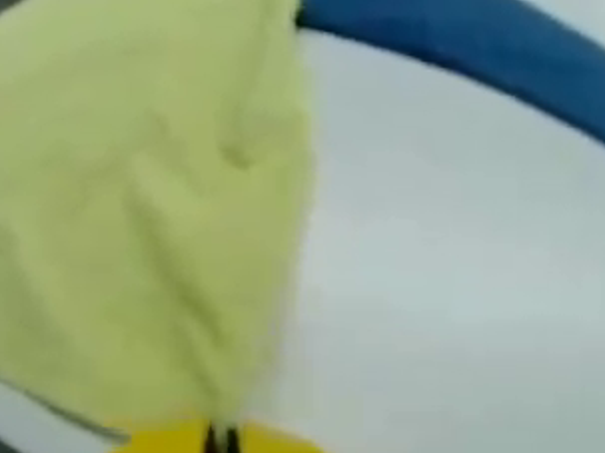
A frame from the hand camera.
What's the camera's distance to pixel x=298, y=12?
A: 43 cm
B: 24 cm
B: 24 cm
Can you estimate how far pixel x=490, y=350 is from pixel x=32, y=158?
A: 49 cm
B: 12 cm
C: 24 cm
C: 24 cm
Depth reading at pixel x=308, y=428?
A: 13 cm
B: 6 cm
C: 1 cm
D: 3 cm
A: 13 cm
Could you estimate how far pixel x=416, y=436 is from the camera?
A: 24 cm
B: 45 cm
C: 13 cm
C: 13 cm
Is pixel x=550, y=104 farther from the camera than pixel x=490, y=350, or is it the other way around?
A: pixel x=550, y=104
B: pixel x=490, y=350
A: pixel x=550, y=104
